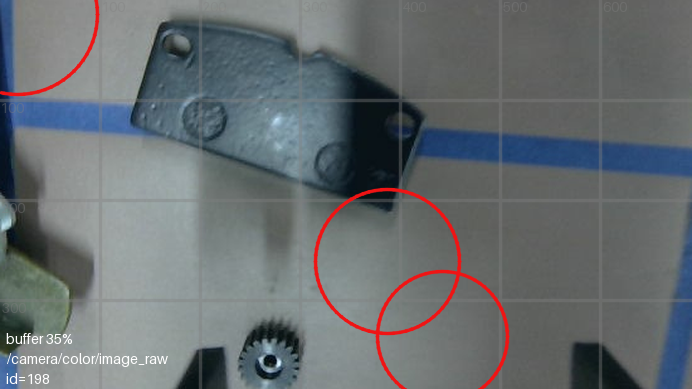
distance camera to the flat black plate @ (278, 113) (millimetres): 187
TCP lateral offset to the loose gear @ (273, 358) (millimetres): left 41
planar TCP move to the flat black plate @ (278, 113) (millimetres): left 36, up 66
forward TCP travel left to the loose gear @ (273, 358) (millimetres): 48
